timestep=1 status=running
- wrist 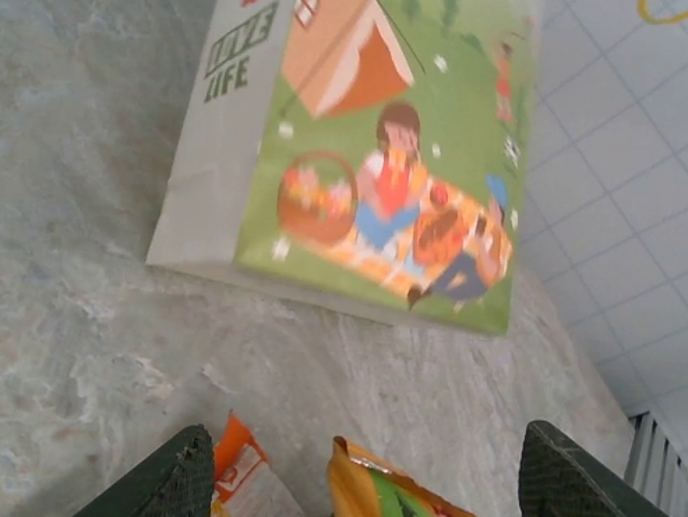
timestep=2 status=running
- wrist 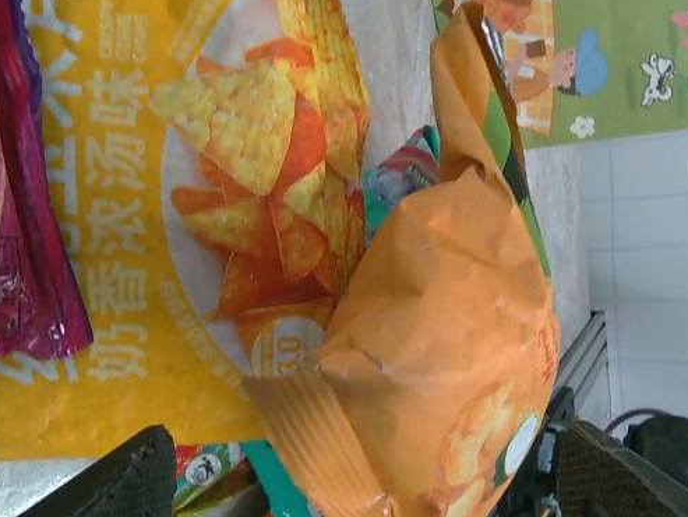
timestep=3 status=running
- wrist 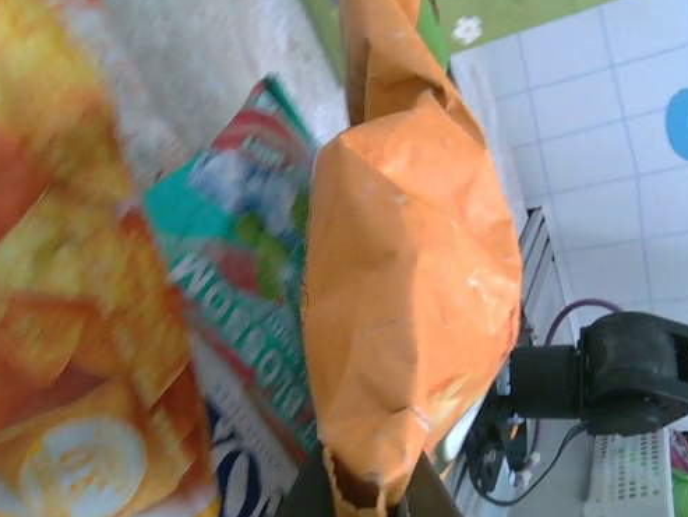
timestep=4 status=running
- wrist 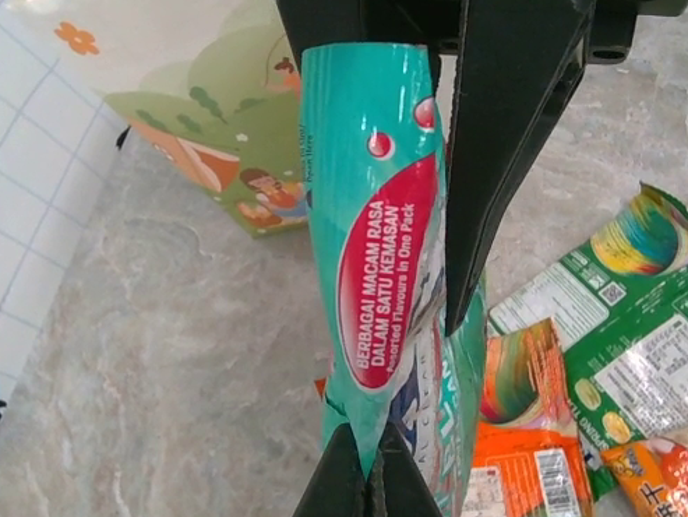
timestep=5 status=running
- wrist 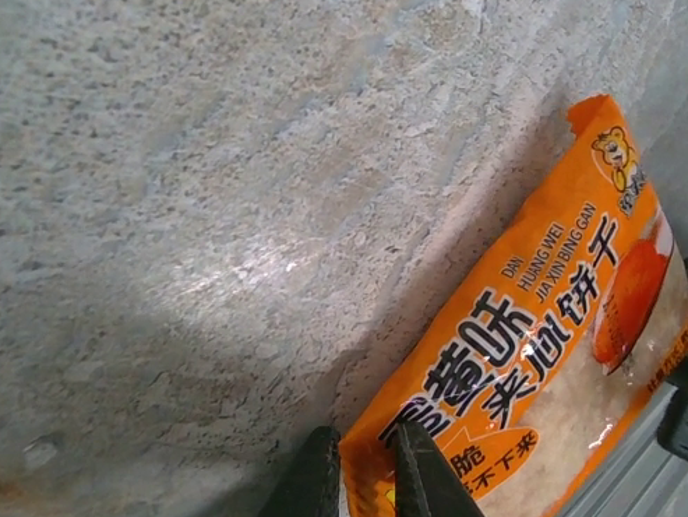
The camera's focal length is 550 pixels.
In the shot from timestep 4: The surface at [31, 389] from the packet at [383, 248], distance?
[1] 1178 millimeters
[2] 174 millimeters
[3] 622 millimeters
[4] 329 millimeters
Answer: 3
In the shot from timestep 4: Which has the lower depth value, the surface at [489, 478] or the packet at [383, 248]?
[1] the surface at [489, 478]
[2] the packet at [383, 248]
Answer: 2
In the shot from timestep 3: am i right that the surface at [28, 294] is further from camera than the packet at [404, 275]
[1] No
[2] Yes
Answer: 2
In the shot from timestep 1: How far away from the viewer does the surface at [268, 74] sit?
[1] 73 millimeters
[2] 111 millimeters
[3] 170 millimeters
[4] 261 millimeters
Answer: 4
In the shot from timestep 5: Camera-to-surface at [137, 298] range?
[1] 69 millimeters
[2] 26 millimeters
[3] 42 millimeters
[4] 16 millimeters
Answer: 1
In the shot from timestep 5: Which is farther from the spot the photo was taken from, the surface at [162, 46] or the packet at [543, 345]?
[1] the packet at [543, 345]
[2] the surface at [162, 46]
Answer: 1
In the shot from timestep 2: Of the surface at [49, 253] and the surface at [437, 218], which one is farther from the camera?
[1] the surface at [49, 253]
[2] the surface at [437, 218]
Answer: 2
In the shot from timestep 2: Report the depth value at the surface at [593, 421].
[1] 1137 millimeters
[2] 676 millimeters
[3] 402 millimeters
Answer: 2
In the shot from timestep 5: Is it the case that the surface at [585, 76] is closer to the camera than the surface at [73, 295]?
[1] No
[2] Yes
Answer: 1
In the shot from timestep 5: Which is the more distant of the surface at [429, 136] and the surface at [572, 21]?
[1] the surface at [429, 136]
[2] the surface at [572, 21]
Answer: 2
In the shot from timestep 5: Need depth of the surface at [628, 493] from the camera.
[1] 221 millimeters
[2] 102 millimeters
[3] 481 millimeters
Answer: 1
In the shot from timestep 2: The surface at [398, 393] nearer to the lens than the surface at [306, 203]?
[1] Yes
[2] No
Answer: 1
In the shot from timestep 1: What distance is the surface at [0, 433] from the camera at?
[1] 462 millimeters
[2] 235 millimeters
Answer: 2
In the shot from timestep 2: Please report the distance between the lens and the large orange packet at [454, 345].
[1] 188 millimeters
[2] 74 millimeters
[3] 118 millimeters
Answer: 3
